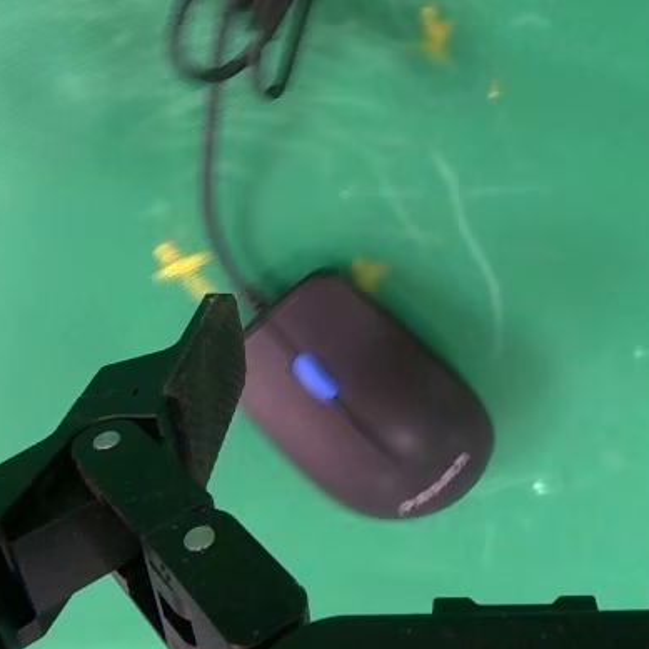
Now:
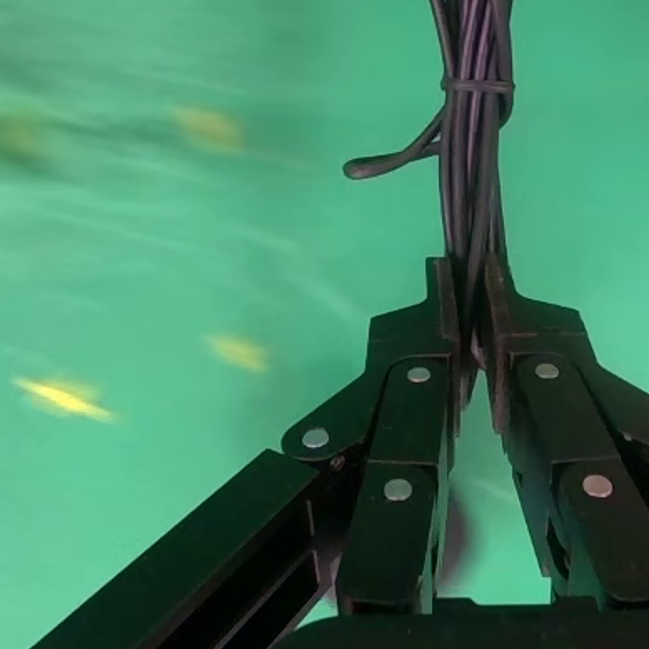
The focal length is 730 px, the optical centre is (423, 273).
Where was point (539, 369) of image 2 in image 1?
on the gripper
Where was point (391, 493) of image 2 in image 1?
on the gripper
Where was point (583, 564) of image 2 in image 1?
on the gripper
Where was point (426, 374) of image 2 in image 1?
on the gripper
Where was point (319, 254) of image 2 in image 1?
[595, 291]
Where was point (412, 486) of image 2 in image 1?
on the gripper
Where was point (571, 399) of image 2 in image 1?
on the gripper
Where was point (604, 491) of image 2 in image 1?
on the gripper
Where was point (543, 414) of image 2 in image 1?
on the gripper
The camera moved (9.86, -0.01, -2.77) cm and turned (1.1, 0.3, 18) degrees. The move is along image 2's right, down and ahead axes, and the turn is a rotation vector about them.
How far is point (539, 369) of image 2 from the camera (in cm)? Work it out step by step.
In image 1: it moves with the camera, so can't triangulate
Depth by eye ~ 11.5 cm
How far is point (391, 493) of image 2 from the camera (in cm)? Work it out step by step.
In image 1: it moves with the camera, so can't triangulate
Depth by eye ~ 9.0 cm
